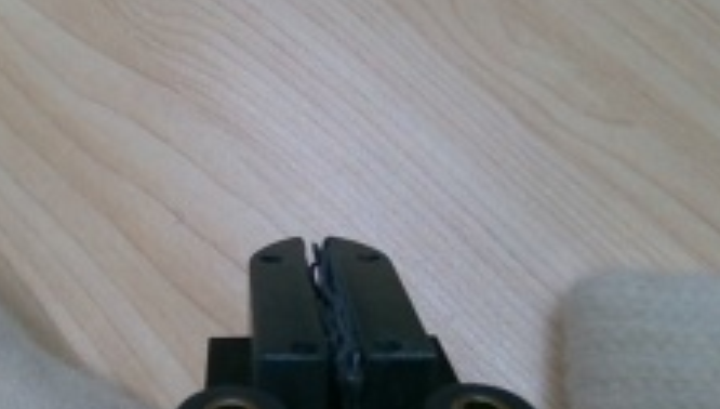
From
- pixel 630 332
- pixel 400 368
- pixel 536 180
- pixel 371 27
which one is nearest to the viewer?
pixel 400 368

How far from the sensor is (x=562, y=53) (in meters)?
0.231

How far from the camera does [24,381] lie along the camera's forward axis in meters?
0.147

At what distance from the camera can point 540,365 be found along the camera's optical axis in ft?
0.586

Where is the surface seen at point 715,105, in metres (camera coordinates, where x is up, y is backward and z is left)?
(0.028, -0.224, -0.102)

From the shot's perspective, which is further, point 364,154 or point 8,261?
point 364,154

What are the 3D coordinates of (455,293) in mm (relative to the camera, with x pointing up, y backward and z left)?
(-23, -187, -24)

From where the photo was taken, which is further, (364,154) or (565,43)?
(565,43)

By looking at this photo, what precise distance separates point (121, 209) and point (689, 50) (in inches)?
6.99

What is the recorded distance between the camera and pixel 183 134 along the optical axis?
206 millimetres

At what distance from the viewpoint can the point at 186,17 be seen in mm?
230

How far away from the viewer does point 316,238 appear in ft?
0.630

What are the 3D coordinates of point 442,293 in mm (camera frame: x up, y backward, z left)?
(-23, -187, -21)

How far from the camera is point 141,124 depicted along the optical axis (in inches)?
8.15

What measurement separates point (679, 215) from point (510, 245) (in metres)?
0.047

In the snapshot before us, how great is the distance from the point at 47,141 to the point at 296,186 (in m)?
0.077

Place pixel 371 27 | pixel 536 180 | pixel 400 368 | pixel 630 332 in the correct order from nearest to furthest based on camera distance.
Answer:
pixel 400 368
pixel 630 332
pixel 536 180
pixel 371 27

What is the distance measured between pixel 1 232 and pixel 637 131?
183 millimetres

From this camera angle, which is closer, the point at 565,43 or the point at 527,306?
the point at 527,306

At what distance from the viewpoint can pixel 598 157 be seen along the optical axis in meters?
0.212

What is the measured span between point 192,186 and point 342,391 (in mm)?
132

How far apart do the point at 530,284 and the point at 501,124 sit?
0.167ft

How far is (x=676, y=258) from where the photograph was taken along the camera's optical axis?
19.7 centimetres
